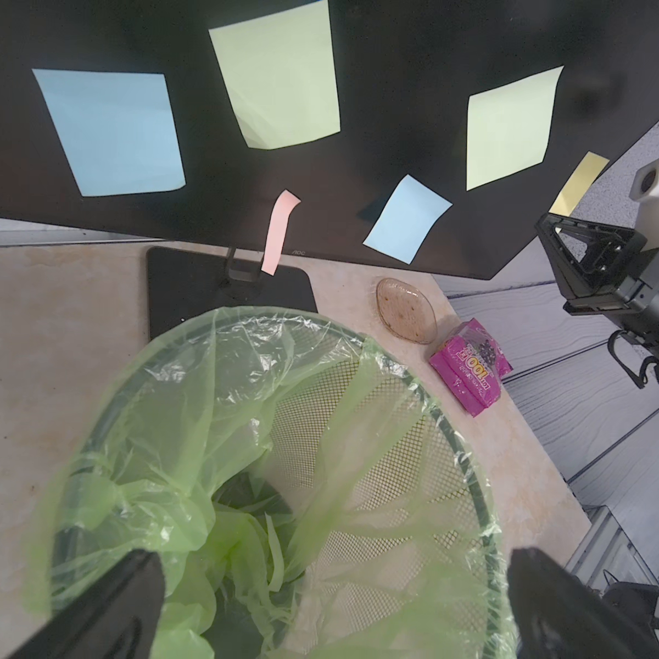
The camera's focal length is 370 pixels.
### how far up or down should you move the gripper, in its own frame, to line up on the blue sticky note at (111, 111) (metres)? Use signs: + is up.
0.11

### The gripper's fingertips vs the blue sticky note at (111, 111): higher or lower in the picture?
lower

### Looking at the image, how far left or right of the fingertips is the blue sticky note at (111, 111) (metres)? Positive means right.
-0.14

